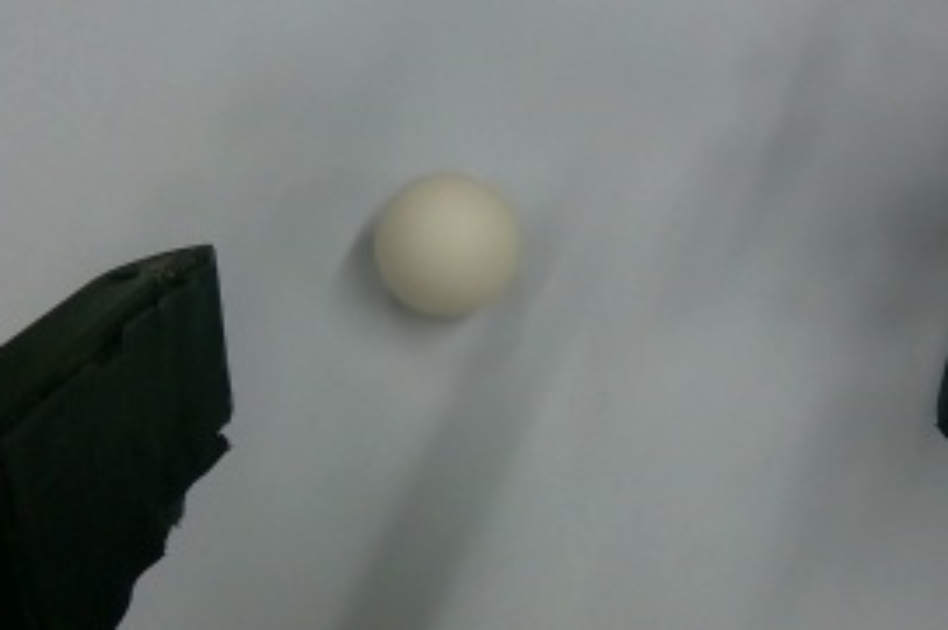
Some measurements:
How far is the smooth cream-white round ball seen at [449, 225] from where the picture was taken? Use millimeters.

It's about 198 millimeters away.

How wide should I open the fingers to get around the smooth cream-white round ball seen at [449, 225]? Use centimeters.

roughly 3.9 centimeters

